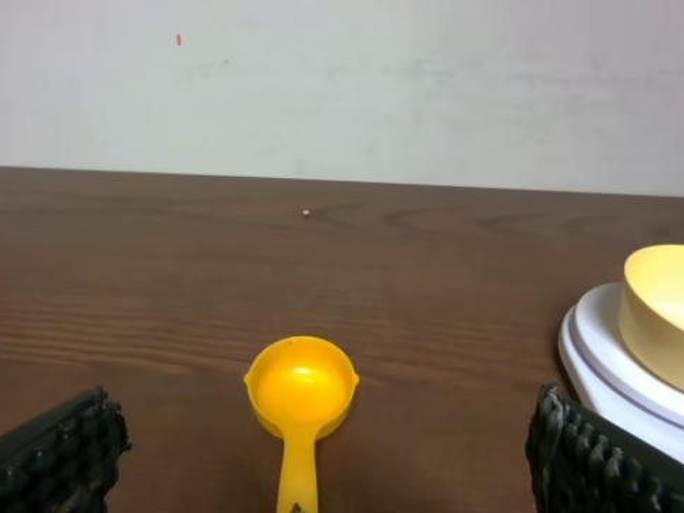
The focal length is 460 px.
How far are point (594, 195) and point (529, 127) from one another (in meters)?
0.128

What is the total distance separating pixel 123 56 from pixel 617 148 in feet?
2.025

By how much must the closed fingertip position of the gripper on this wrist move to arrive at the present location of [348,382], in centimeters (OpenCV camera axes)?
(0.7, 4.3, 18.7)

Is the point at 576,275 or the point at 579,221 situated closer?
the point at 576,275

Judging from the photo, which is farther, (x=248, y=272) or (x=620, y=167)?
(x=620, y=167)

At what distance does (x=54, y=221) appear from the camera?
1.580ft

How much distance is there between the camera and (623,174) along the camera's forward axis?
607 millimetres

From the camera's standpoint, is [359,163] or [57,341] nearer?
[57,341]

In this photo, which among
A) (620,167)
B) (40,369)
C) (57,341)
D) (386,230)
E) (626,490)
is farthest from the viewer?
(620,167)

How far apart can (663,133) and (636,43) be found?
0.122 metres

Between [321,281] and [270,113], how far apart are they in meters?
0.263

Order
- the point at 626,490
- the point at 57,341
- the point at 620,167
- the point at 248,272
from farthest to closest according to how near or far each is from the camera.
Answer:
the point at 620,167, the point at 248,272, the point at 57,341, the point at 626,490

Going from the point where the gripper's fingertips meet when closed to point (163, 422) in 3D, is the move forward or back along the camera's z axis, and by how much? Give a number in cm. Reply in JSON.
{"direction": "forward", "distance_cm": 18.3}

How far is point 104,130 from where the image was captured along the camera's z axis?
58.4cm

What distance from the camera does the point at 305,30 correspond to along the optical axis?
520 millimetres

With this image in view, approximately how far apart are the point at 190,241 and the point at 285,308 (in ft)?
0.476

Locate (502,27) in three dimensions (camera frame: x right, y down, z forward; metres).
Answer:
(0.178, -0.255, 0.517)

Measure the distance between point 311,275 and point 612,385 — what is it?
9.60 inches

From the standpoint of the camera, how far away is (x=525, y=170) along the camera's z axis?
0.605 meters

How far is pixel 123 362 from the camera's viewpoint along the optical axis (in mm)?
319

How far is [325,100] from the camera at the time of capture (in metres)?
0.561

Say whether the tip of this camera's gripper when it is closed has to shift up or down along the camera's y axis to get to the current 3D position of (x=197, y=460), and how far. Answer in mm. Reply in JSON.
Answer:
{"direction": "down", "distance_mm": 82}

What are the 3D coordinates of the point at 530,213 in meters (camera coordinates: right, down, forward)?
(0.223, -0.051, 0.552)

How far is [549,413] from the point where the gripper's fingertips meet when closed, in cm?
4.6

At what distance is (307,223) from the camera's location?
503 millimetres

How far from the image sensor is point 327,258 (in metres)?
0.445

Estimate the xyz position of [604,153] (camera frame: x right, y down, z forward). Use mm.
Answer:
(334, -131, 592)
